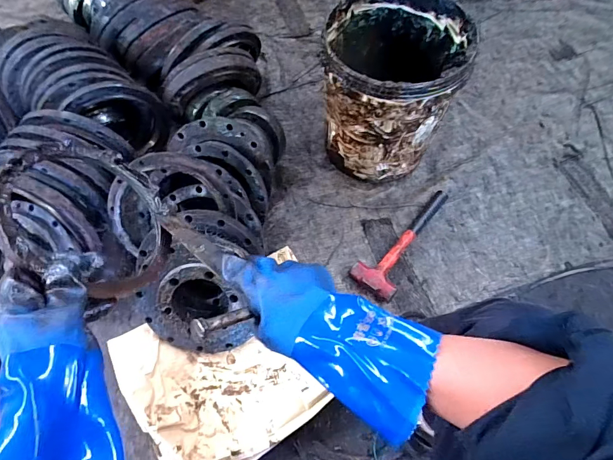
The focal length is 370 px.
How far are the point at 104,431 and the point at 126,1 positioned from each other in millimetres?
936

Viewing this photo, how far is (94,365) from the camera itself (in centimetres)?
32.3

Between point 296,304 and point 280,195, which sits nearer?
point 296,304

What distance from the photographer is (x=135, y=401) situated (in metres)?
0.64

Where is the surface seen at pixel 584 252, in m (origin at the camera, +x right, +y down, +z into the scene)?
(0.583, 0.047, 0.800)

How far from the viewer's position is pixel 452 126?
962 millimetres

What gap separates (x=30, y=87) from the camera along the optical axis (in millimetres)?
750

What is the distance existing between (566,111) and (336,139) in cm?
60.9

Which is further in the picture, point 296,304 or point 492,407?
point 296,304

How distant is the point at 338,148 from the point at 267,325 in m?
0.61

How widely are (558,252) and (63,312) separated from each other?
2.917 ft

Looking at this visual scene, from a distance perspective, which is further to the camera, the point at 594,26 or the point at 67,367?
the point at 594,26

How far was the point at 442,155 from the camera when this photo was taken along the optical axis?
3.080 ft

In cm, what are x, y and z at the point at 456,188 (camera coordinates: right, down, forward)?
(35.1, -9.9, 88.5)

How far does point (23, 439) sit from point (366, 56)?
0.88m

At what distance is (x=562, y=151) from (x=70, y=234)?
110.0 centimetres

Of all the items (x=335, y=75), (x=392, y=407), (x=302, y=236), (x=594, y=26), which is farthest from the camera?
(x=594, y=26)

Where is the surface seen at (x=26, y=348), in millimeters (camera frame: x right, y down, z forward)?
(-219, 93, 286)

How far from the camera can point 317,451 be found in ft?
2.20

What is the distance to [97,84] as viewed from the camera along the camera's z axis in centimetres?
72.2

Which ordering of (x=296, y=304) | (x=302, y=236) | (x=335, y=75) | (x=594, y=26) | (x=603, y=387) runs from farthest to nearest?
1. (x=594, y=26)
2. (x=302, y=236)
3. (x=335, y=75)
4. (x=296, y=304)
5. (x=603, y=387)

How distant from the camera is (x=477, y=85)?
39.88 inches

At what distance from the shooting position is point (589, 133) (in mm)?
928
